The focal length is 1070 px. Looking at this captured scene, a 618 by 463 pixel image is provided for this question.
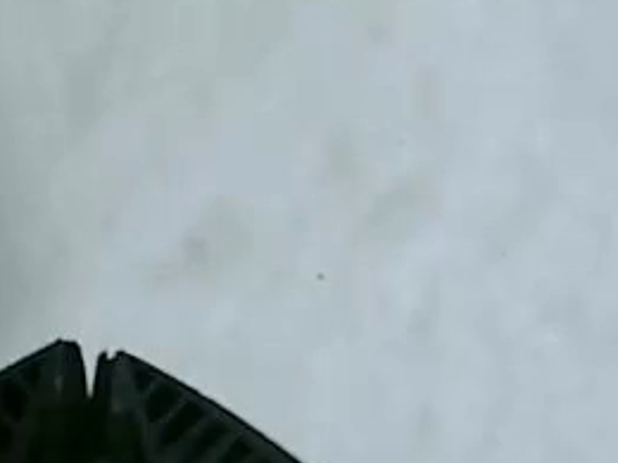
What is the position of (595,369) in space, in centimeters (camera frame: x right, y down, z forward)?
(6.2, 3.0, 24.6)

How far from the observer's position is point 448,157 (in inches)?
8.89

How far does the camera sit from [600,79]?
247 mm

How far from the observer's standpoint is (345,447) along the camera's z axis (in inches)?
8.37

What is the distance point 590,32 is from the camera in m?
0.25

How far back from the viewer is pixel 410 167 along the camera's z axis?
0.725ft

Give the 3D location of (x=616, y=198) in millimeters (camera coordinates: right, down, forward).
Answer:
(67, -7, 249)

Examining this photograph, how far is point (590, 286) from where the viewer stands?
245mm

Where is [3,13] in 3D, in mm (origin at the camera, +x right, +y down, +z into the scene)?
(-52, -38, 179)

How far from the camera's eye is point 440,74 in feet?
0.74

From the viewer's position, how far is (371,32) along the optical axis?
21.7 centimetres

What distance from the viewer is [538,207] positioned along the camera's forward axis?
23.8 centimetres
